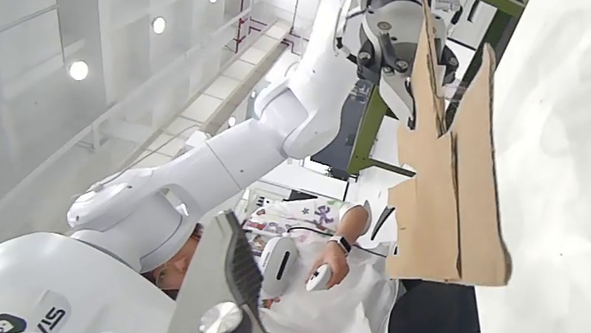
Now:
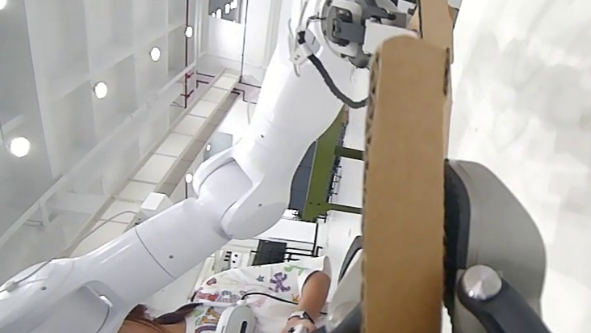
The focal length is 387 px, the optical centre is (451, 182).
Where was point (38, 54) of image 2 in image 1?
out of view
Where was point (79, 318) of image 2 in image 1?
[156, 220]
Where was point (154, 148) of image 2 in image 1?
[203, 87]
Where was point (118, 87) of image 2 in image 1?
[175, 24]
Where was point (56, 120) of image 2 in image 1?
[115, 49]
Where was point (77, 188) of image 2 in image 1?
[128, 116]
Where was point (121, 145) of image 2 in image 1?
[173, 80]
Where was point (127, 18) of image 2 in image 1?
out of view
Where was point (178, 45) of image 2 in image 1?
out of view
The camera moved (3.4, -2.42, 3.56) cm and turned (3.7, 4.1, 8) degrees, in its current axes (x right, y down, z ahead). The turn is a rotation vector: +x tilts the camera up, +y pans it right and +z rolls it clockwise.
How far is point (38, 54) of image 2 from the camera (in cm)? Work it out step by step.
In image 1: out of view, so can't triangulate
Depth ≈ 379.4 cm
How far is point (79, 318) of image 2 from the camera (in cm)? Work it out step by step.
In image 1: (156, 220)
Lens distortion: too large to triangulate
Depth ≈ 45.3 cm
